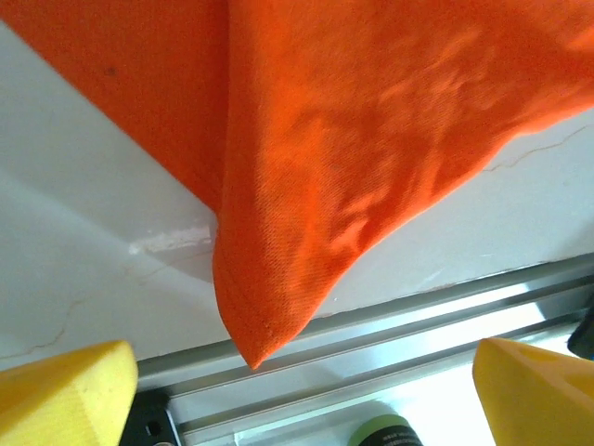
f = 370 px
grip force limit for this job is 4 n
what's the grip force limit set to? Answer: 4 n
which one closer to camera, point (207, 354) or point (73, 374)? Tell me briefly. Answer: Point (73, 374) is closest.
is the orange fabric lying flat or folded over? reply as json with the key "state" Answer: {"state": "folded over"}
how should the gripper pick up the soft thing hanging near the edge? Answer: pinch a loose fold gently
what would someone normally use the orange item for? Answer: it looks like a cloth, normally used for wiping or drying things.
If I'm looking through this camera, how far away is the point at (418, 316)? Tell me briefly. Answer: Roughly 8.7 inches from the viewpoint.
